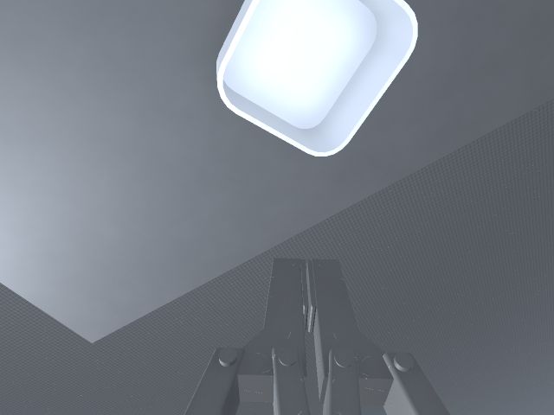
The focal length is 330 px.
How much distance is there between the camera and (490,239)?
173.4cm

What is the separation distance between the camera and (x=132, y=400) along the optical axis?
1.938 meters

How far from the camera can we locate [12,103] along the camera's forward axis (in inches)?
13.75

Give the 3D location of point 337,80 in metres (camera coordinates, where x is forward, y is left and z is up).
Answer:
(0.389, -0.070, 0.148)

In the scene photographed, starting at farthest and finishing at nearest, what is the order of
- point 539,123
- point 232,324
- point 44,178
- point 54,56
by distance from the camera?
point 232,324, point 539,123, point 44,178, point 54,56

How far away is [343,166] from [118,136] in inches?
11.12

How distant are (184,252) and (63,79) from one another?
0.257 metres

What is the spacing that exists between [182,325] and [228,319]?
0.235 meters

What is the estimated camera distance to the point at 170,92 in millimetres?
369

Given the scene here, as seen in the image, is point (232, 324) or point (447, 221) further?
point (232, 324)

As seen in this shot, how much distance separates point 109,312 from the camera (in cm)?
51.8

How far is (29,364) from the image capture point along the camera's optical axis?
5.421 ft

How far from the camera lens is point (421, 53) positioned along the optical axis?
39.2 centimetres

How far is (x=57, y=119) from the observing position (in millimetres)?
364

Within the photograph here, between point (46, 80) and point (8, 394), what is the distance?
2127mm

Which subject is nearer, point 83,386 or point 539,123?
point 539,123

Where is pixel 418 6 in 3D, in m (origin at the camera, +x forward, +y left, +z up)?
(0.365, -0.155, 0.220)

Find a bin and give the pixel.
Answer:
(313, 66)
